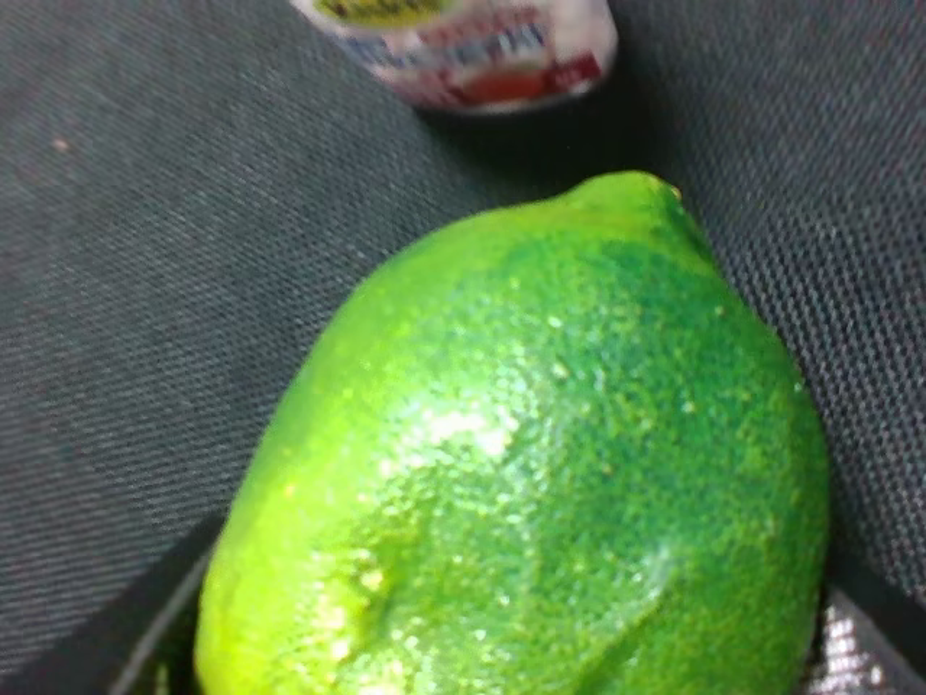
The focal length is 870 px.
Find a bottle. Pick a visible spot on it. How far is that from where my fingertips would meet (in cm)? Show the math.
Where the fingertips would meet: pixel (493, 576), depth ≈ 12.0 cm
Bottle: pixel (465, 57), depth ≈ 12.6 cm
Forward = object depth - fingertip depth = 12.6 - 12.0 = 0.6 cm
Right of the fingertips ≈ -0.4 cm
Down from the fingertips ≈ -7.3 cm
Straight-line distance = sqrt(forward^2 + right^2 + down^2) = sqrt(0.6^2 + (-0.4)^2 + (-7.3)^2) = 7.3 cm
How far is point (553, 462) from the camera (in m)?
0.078
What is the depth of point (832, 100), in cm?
13.8
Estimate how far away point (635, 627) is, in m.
0.077
